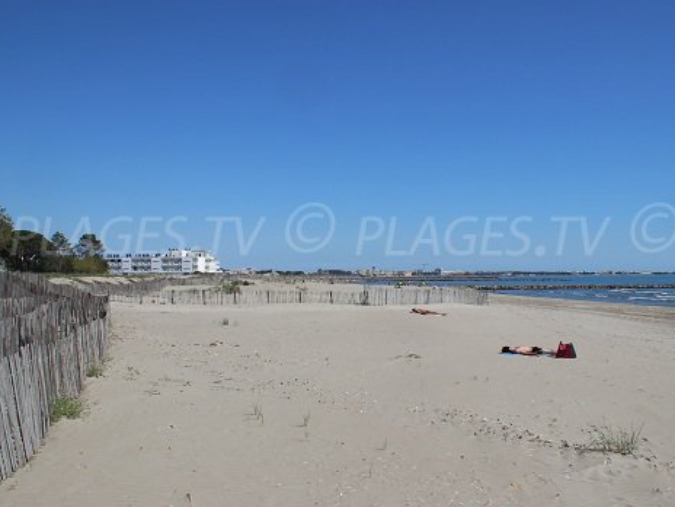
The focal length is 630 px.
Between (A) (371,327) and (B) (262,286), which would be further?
(B) (262,286)

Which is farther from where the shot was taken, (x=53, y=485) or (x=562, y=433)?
(x=562, y=433)

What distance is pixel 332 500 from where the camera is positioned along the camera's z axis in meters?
5.99

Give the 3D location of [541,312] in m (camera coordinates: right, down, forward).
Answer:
(12.41, 3.59, 37.64)

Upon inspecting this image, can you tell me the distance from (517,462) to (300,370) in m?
6.93

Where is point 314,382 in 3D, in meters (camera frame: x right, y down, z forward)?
(-0.43, 2.49, 12.06)

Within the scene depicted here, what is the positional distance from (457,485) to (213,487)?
2.49 meters

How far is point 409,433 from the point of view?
27.4 ft

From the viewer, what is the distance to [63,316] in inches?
442

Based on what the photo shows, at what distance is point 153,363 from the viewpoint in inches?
544

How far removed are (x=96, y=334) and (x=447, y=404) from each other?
6.96m

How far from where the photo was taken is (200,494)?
6019 mm

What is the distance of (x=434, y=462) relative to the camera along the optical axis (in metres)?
7.13

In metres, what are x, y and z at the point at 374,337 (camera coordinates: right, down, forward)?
(1.24, 2.80, 20.84)

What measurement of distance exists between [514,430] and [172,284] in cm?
6267

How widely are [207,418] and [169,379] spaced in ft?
10.6

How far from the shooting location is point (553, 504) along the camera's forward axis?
6.02m

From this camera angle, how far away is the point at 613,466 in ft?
23.3

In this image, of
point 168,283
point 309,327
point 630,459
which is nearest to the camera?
point 630,459

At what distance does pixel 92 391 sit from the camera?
33.7ft

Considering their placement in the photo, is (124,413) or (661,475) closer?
(661,475)

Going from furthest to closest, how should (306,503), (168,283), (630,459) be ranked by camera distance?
1. (168,283)
2. (630,459)
3. (306,503)

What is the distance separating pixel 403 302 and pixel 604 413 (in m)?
33.5
